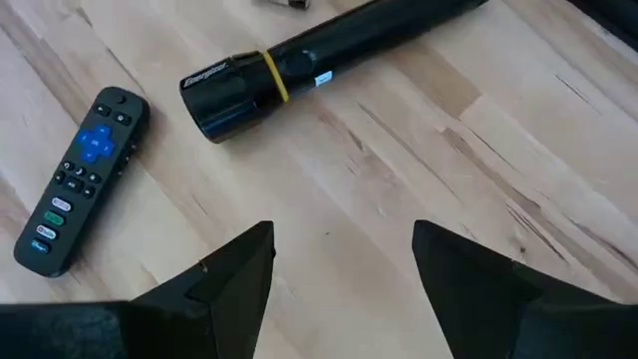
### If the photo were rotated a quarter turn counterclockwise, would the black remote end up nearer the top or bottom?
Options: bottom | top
bottom

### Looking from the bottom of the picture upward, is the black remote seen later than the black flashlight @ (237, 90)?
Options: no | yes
no

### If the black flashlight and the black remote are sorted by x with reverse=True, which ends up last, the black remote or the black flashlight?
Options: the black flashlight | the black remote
the black remote

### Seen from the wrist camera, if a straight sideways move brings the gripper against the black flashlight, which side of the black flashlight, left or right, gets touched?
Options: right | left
right

